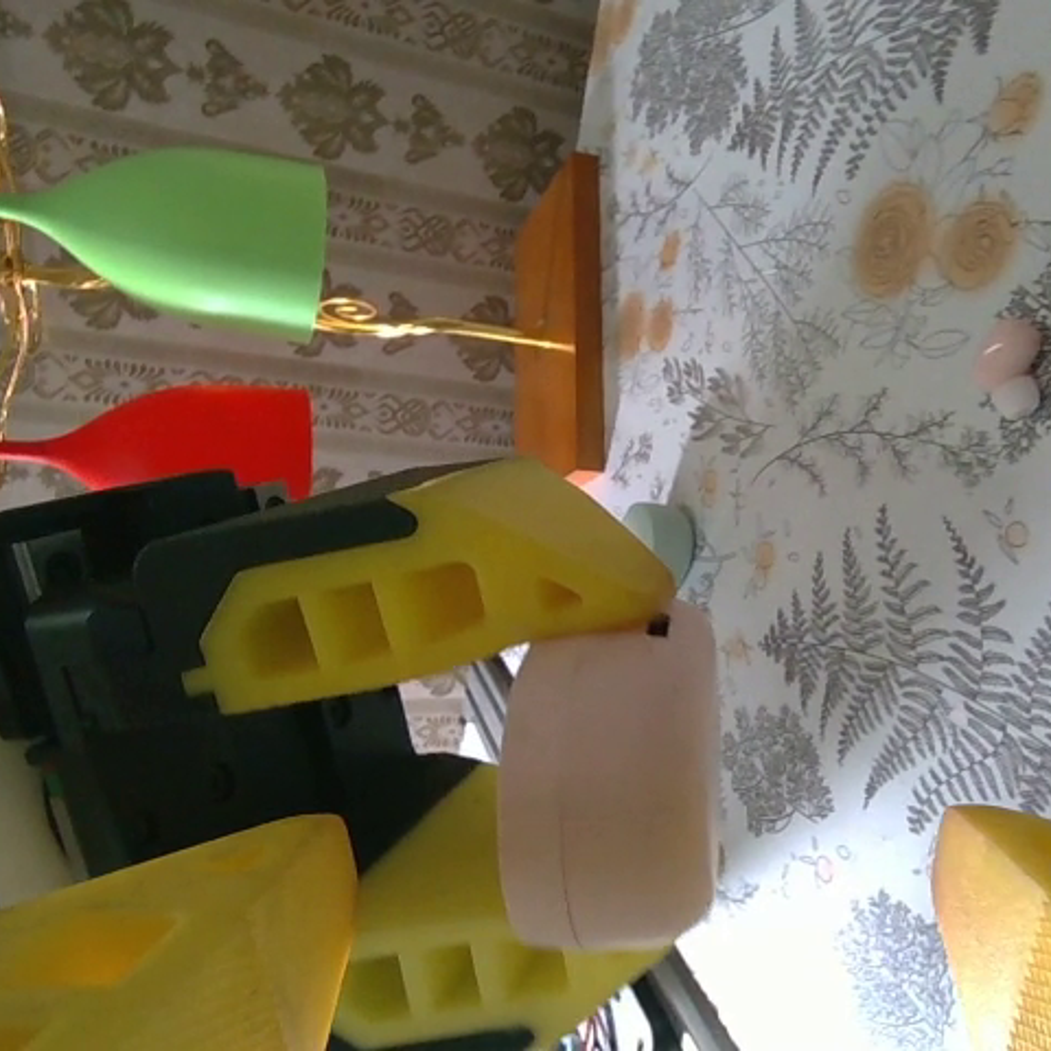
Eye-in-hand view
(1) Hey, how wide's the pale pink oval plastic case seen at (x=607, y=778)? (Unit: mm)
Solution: 27 millimetres
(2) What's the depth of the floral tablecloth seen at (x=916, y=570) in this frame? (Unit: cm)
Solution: 27.6 centimetres
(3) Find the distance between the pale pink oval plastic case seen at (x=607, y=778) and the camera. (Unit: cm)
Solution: 10.3 centimetres
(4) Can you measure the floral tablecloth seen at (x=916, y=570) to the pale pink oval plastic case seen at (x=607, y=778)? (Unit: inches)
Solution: 7.8 inches
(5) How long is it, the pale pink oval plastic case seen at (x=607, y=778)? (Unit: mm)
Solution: 40 millimetres
